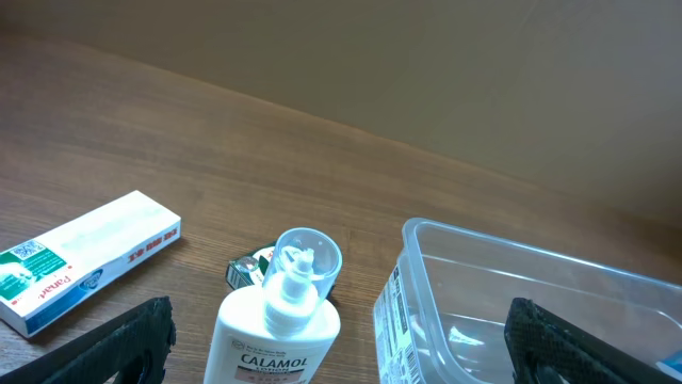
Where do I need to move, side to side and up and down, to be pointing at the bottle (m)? The move is 0.028 m to the left and 0.047 m down.
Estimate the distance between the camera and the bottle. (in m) Maybe 0.153 m.
